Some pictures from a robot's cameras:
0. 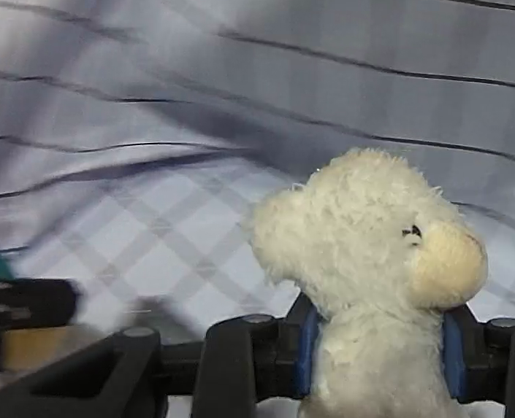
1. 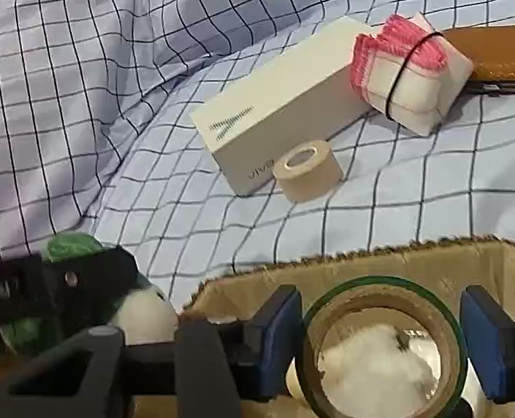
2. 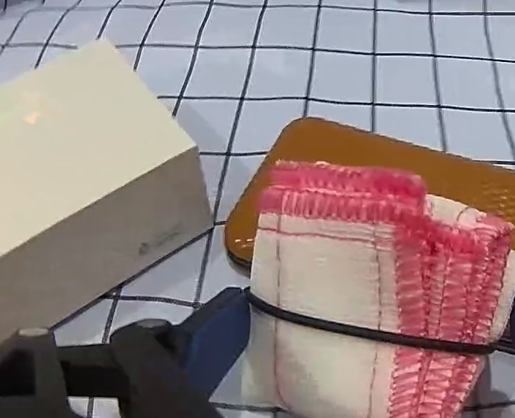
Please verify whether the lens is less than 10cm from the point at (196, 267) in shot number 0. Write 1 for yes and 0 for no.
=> 0
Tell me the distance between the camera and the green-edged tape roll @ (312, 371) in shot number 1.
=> 12.4cm
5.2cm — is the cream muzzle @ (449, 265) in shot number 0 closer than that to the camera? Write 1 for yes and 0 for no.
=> 0
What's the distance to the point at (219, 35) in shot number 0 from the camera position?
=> 20.9cm
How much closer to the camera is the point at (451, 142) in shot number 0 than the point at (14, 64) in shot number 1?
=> 42.8cm
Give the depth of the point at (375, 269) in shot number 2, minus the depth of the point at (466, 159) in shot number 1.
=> -21.7cm
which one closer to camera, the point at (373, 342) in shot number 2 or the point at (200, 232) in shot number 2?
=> The point at (373, 342) in shot number 2
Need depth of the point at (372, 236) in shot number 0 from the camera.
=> 11.2cm
